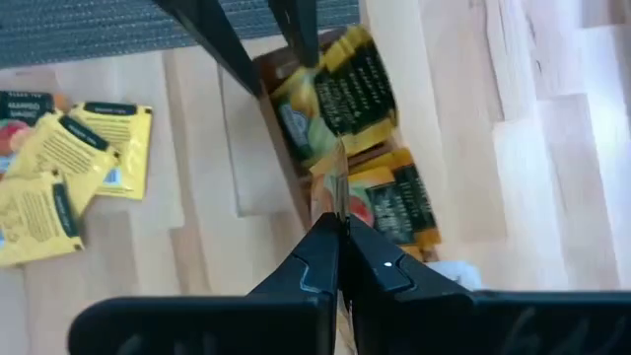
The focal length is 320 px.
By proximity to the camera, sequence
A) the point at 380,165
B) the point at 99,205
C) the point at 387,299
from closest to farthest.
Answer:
the point at 387,299 < the point at 380,165 < the point at 99,205

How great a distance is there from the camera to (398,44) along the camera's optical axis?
0.889 feet

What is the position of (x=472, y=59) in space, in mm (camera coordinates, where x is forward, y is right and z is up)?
(272, 136, 99)

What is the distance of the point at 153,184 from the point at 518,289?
315mm

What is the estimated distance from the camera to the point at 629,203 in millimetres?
272

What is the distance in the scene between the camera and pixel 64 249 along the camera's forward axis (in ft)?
0.82

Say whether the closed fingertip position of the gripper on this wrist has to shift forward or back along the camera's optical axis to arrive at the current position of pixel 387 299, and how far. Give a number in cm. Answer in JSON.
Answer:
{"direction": "back", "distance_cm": 4.7}

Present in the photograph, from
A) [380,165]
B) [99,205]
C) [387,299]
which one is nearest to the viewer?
[387,299]

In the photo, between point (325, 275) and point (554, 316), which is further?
point (325, 275)

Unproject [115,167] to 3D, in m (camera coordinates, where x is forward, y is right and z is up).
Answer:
(0.256, -0.157, 0.008)

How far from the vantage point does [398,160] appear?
20.7cm

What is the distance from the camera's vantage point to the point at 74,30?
263 mm

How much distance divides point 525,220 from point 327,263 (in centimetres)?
26.6

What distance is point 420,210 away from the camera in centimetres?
20.6

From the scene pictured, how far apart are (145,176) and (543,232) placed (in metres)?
0.34

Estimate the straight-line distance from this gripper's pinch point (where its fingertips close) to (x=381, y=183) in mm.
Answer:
108

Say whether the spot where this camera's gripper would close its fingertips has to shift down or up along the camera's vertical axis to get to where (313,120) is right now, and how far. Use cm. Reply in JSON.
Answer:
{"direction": "up", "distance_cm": 5.6}

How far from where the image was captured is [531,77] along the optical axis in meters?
0.27

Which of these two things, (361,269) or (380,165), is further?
(380,165)

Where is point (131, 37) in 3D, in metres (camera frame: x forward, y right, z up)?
(0.265, -0.150, 0.115)

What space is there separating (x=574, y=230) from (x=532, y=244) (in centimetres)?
3.8

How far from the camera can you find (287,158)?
22.8cm

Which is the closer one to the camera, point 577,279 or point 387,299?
point 387,299

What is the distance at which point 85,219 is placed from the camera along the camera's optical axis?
260 millimetres

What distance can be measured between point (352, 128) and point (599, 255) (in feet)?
0.81

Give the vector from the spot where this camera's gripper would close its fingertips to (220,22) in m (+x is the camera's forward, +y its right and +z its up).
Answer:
(0.004, -0.043, 0.073)
